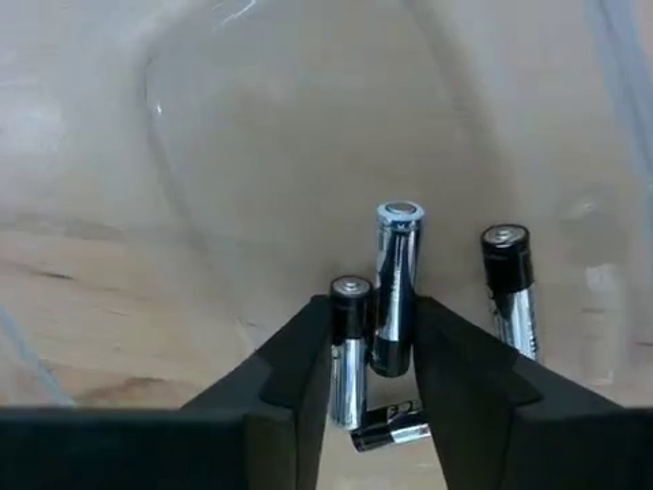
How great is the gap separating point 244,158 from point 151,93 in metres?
0.028

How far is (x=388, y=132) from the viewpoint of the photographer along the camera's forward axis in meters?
0.102

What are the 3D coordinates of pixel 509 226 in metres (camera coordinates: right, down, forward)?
(0.044, -0.004, 0.104)

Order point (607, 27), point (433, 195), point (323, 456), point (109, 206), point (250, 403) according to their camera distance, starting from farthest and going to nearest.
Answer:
point (323, 456) → point (109, 206) → point (433, 195) → point (607, 27) → point (250, 403)

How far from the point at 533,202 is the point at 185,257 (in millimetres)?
95

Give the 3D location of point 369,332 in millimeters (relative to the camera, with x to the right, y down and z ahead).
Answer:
(11, 22, 111)

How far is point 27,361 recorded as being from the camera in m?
0.164

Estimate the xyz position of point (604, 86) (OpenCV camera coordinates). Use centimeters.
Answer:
(5.8, -3.3, 8.9)

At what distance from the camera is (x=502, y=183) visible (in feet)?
0.334

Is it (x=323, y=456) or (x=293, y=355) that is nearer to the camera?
(x=293, y=355)

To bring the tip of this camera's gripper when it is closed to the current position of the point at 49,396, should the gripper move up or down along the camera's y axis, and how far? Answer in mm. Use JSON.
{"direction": "down", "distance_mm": 39}

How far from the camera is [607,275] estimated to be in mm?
106

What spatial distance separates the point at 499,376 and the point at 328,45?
0.076 metres

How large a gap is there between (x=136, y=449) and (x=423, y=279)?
92mm

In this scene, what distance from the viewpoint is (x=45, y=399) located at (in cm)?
17.2

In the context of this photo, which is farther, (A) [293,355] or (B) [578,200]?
(B) [578,200]

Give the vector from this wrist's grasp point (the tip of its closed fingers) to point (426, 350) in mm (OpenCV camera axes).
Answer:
(7, 3, -18)

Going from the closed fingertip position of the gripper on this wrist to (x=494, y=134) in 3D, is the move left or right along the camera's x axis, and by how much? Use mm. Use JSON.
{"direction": "right", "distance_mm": 24}

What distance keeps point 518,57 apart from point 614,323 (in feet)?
0.234

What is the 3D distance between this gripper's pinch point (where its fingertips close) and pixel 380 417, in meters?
0.033

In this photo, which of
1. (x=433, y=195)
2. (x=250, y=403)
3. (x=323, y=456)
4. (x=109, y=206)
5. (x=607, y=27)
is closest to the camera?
(x=250, y=403)

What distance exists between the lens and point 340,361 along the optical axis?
111 mm

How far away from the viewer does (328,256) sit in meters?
0.120

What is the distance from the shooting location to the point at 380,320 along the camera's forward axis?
107 mm

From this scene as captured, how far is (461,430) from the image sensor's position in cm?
7.4

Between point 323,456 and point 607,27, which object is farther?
point 323,456

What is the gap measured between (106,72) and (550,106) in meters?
0.105
